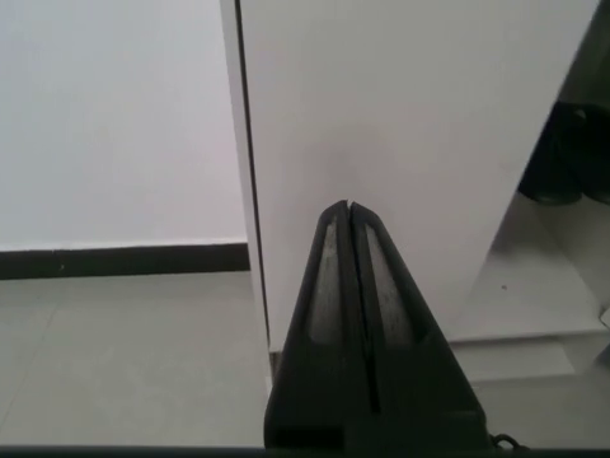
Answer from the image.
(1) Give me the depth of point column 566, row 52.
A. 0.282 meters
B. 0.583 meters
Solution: A
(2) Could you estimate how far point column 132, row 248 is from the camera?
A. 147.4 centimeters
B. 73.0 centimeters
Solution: B
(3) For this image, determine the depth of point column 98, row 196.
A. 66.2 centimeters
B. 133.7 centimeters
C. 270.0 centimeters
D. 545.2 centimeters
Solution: A
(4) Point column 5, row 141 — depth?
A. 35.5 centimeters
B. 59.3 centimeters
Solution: B
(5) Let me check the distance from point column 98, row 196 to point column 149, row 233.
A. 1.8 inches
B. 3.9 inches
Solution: B
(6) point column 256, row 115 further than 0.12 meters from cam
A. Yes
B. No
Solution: A
